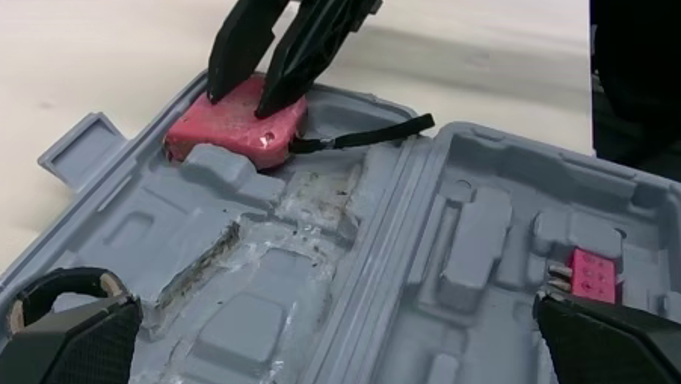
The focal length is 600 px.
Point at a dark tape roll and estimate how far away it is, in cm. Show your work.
Pixel: (32, 303)
Opposite edges: (10, 310), (114, 274)
Size in the image = sqrt((114 - 10)**2 + (310 - 274)**2) = 110 px
Actual size ~ 3.7 cm
Depth = focal length * actual size / size in the image = 600 * 3.7 / 110 = 20.2 cm
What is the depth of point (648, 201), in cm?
27.1
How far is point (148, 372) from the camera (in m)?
0.204
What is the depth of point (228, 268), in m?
0.238
